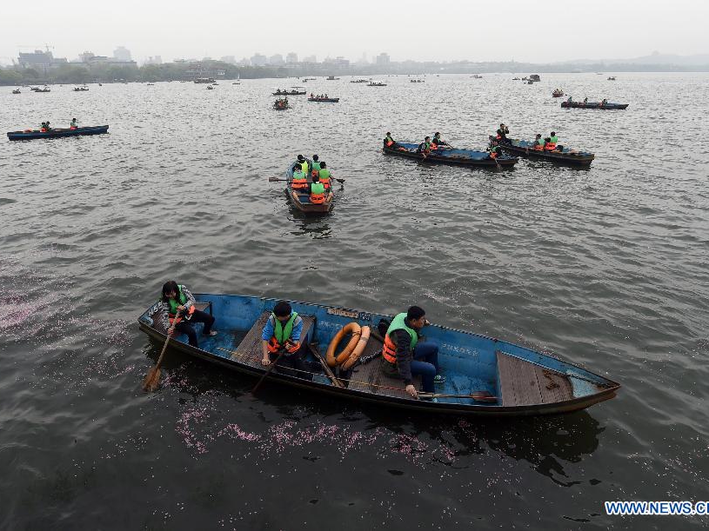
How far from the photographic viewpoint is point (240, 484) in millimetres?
8856

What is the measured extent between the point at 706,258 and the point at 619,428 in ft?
42.6

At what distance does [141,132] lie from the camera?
5183cm

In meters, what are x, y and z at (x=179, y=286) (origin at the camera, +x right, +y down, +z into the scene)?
(-5.51, 0.66, 12.36)

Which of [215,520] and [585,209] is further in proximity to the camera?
[585,209]

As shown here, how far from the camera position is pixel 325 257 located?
19.0 meters

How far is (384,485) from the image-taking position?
8.91 metres

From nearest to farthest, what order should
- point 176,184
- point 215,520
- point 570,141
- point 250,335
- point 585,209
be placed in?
point 215,520 < point 250,335 < point 585,209 < point 176,184 < point 570,141

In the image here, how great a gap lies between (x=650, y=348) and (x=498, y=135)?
2945 centimetres

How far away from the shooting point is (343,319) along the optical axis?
12598 millimetres

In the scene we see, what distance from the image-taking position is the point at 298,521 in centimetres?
816

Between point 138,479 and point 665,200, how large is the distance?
102ft

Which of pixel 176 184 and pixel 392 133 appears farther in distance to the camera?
pixel 392 133

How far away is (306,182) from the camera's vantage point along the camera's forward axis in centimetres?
2523

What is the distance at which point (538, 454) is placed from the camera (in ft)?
31.5

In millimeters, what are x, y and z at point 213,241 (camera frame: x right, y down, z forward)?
(-7381, -1274, 20549)

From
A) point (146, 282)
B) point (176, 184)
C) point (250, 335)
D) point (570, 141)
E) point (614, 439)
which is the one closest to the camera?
point (614, 439)

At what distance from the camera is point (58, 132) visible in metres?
45.0

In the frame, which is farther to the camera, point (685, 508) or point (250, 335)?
point (250, 335)

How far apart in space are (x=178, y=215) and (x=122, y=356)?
12.9 metres

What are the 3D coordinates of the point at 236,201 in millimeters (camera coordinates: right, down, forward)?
(-7950, -4318, 26371)

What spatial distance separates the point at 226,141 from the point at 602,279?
42313mm

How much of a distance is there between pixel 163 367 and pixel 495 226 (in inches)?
714
